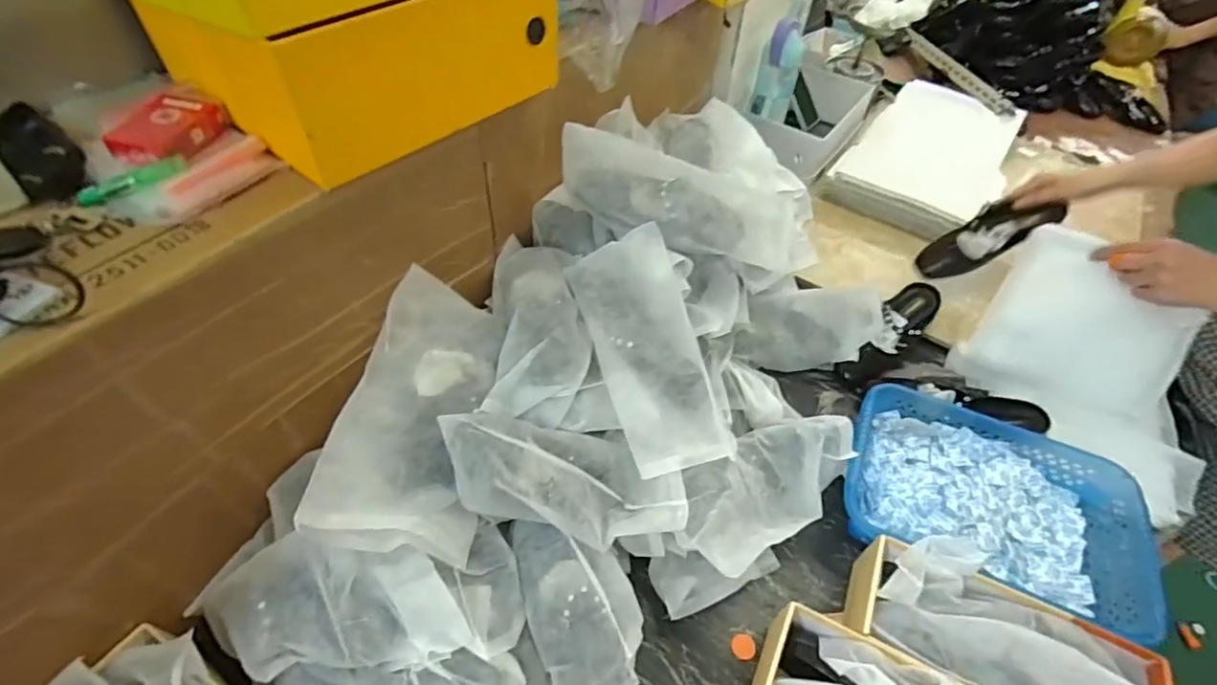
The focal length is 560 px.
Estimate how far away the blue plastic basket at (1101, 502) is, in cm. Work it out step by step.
Opposite edges: (846, 468), (1162, 586)
Real span parallel to the image plane ≈ 43.7 cm
Span in pixels = √((1162 − 846)² + (586 − 468)²) = 337 px
Depth = focal length × real span / span in pixels = 560 × 43.7 / 337 = 72.6 cm
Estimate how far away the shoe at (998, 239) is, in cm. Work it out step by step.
Opposite edges: (925, 278), (1063, 202)
Real span parallel to the image plane ≈ 26.3 cm
Span in pixels = √((1063 − 925)² + (278 − 202)²) = 158 px
Depth = focal length × real span / span in pixels = 560 × 26.3 / 158 = 93.2 cm
